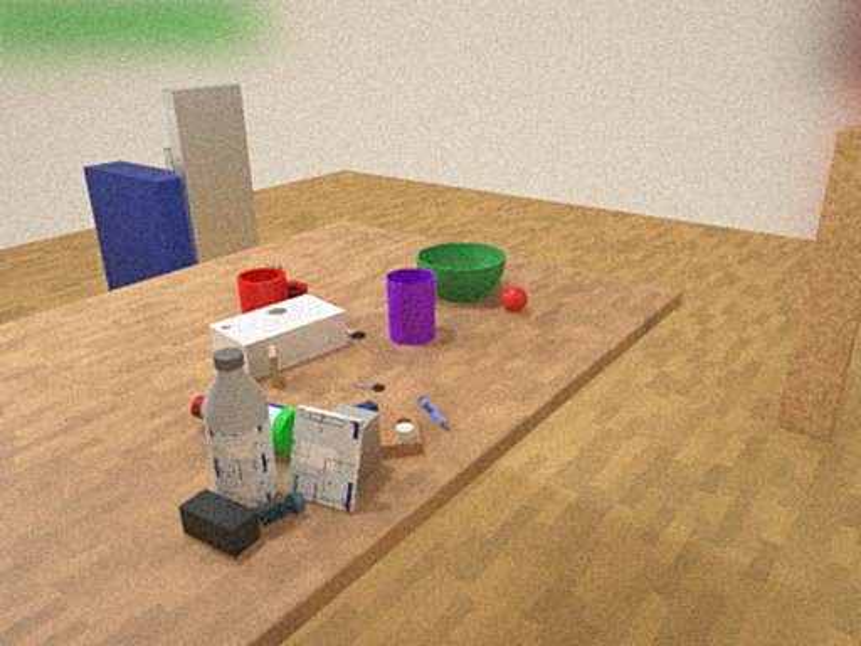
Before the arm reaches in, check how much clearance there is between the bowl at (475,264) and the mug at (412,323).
9.0 cm

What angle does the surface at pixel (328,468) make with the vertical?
18 deg

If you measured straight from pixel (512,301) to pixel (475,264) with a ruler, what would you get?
19.3 cm

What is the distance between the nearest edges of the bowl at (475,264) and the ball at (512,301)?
3.1 cm

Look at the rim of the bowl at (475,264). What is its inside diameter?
16.5 cm

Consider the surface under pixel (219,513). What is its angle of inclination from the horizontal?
1 deg

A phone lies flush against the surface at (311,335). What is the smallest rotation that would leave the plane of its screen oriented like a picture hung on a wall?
0 deg

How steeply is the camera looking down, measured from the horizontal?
23 deg

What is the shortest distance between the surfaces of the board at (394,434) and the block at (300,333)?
22.5 cm

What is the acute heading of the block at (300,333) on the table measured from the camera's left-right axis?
44 deg

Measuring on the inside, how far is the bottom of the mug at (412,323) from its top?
10.6 cm

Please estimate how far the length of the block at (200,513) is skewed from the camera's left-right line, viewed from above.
31 deg

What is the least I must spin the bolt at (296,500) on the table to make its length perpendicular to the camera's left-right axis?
48 deg

